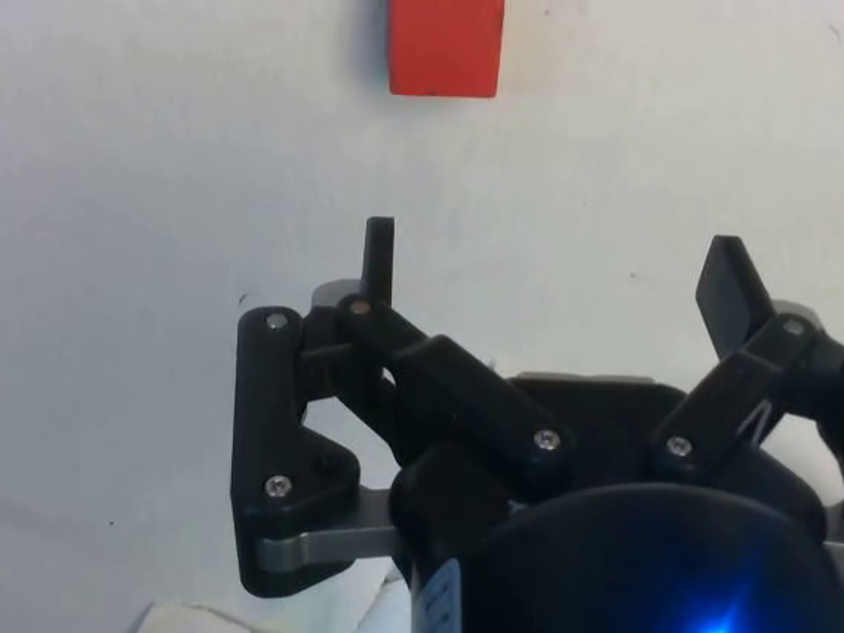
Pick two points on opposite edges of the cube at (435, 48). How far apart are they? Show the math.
Actual span ≈ 5.0 cm
Edge pixels: (384, 48), (500, 48)
Apparent span = 500 - 384 = 116 px
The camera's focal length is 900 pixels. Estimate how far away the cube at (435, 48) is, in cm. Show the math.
Depth = focal length × actual span / apparent span = 900 × 5.0 / 116 = 38.8 cm
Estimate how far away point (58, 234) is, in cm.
49.0
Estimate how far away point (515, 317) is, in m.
0.544
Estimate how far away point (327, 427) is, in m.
0.585
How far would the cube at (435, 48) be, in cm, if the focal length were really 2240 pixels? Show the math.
Depth = focal length × actual span / apparent span = 2240 × 5.0 / 116 = 96.6 cm
